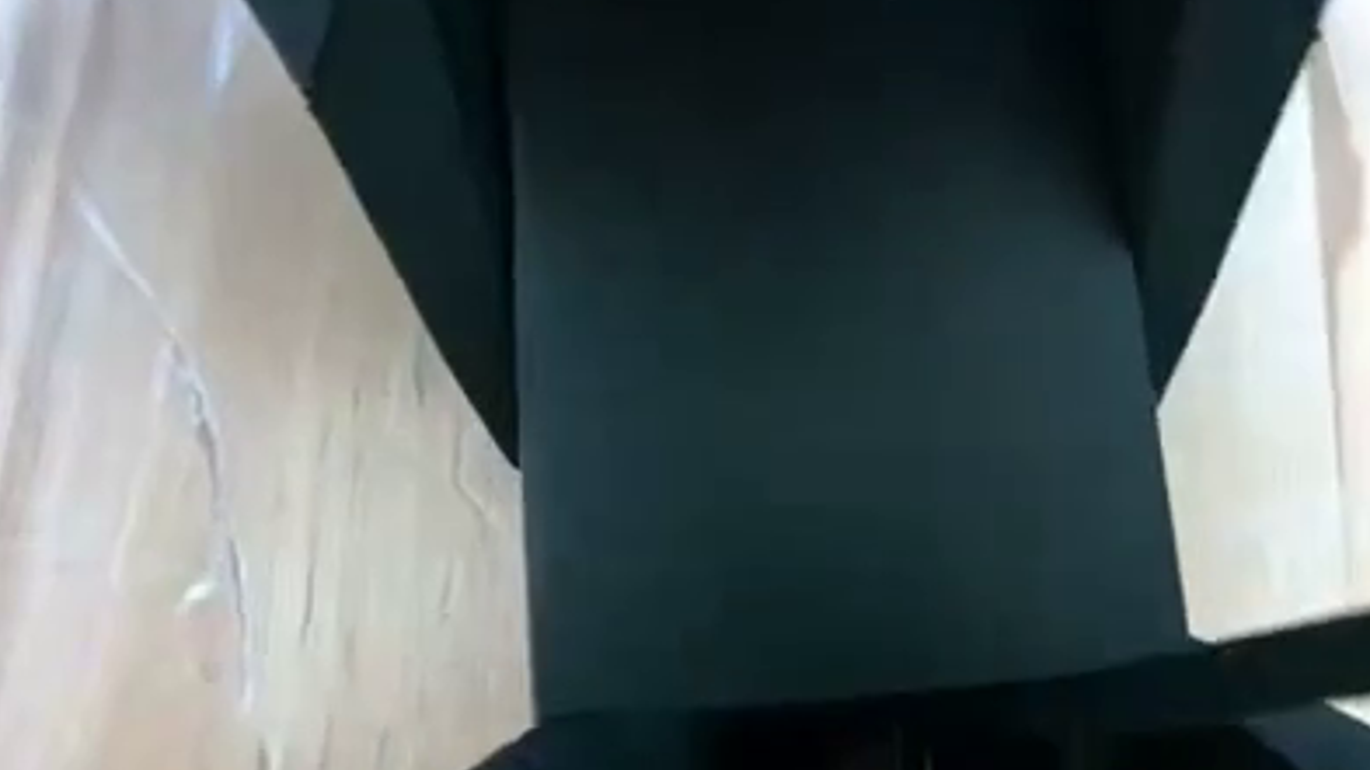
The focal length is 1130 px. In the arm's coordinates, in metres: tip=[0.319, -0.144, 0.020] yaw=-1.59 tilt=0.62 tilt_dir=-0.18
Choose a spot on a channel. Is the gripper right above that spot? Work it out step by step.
Channel: at (841, 287)
Spot straight below the gripper: (885, 668)
Offset right in the image ≈ -0.009 m
Offset up in the image ≈ 0.026 m
Image right, in the arm's axes = (cos(yaw), sin(yaw)) = (cos(-1.59), sin(-1.59)) = (-0.019, -1.000)
Image up, in the arm's axes = (-sin(yaw), cos(yaw)) = (1.000, -0.019)
Move = offset right × image right + offset up × image up = -0.009 × (-0.019, -1.000) + 0.026 × (1.000, -0.019) = (0.026, 0.009) m
Target = tip + move = (0.319, -0.144) + (0.026, 0.009) = (0.345, -0.135) m
Distance to move = √(0.026² + 0.009²) = 0.028 m
Lined up (within 0.02 m)? 0.028 ≥ 0.02, so no
